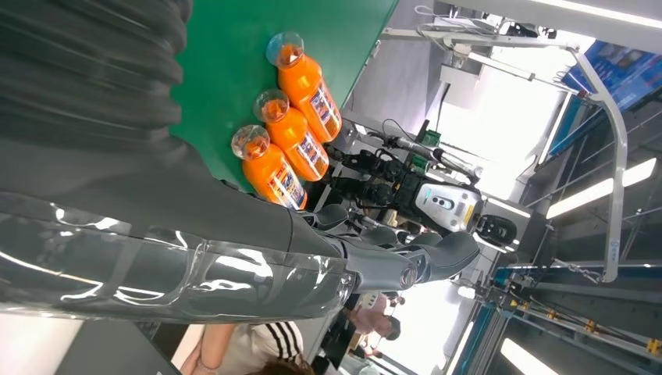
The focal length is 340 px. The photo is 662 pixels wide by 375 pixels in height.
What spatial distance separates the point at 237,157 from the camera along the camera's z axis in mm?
623

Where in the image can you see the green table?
(235,62)

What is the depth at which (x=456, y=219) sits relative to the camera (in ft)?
5.816

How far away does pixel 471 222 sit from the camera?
71.06 inches
